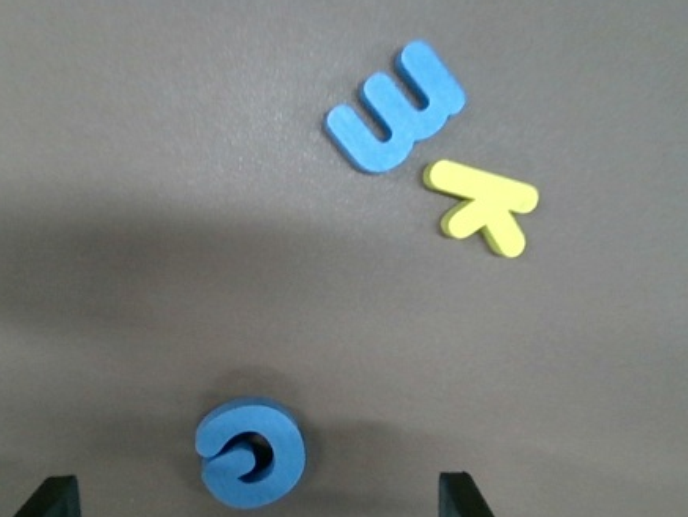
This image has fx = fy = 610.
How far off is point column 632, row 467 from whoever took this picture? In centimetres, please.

19.9

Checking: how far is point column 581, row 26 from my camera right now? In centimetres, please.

18.5

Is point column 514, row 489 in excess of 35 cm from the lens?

no

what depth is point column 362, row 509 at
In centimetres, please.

18.6

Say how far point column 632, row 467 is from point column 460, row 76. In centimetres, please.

13.4

